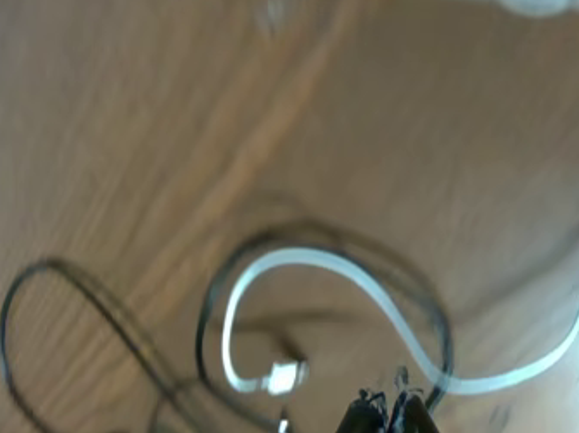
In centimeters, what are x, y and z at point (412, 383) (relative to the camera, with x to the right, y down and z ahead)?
(6.7, 9.2, 29.7)

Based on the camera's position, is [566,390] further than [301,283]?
No

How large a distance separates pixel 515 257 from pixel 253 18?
17.6 cm

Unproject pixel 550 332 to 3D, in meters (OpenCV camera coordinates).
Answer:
(0.125, 0.055, 0.251)

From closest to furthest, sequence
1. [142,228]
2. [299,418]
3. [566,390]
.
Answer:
[566,390], [299,418], [142,228]

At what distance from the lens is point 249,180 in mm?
317

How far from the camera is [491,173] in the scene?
0.249 m

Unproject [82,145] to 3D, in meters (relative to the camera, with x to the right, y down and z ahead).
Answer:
(-0.127, -0.044, 0.376)

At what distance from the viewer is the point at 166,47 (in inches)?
12.74

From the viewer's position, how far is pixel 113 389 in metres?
0.423

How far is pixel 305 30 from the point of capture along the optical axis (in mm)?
279

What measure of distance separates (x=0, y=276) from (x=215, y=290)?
0.654ft

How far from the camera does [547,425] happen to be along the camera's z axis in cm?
26.3

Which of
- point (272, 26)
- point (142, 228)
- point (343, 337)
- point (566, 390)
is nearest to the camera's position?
point (566, 390)

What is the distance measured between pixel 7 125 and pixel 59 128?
0.048 meters

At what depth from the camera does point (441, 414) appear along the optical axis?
293 mm

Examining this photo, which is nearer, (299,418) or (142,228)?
(299,418)

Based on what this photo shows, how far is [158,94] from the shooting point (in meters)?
0.334

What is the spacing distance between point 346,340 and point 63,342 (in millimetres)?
235

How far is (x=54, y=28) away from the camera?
1.187 feet

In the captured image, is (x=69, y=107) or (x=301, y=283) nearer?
(x=301, y=283)

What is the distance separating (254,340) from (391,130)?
0.156 m

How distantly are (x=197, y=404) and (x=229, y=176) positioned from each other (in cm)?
16.3
